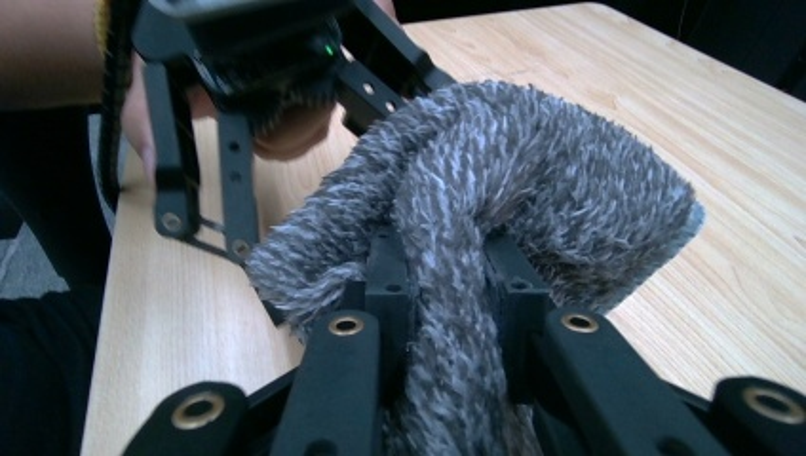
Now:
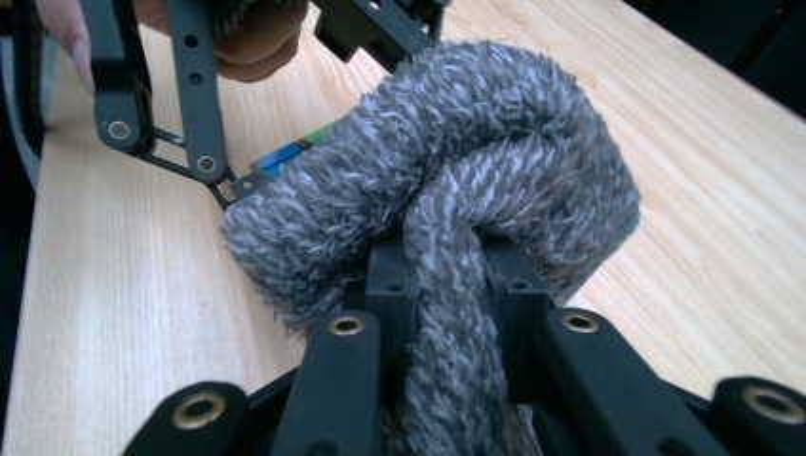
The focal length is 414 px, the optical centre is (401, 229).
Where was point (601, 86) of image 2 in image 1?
[622, 107]
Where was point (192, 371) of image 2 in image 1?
hidden
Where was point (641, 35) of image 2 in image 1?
[663, 54]
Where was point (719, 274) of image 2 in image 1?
[753, 283]
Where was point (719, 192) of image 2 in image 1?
[752, 201]
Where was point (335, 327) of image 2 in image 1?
on the gripper
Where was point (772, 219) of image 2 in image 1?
out of view
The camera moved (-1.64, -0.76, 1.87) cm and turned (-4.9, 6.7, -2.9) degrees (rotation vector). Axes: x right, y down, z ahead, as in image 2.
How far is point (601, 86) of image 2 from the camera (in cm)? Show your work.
Match in image 1: (622, 107)
Lens distortion: small
Corrected for the turn = (622, 107) rotated by (4.9, -6.7, 2.9) degrees = (575, 85)
Shift in x = 575 - 601 = -26 px
Pixels from centre = 575 - 401 = 174 px
Depth = (focal length * move right - pixels from centre * move ahead) / shift = (414 * (-1.64) - 174 * 1.87) / (-26) = (-678.96 - 325.38) / (-26) = -1004.34 / (-26) = 38.6 cm
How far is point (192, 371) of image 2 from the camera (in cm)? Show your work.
Match in image 1: hidden, so can't triangulate
Depth ~ 17.5 cm
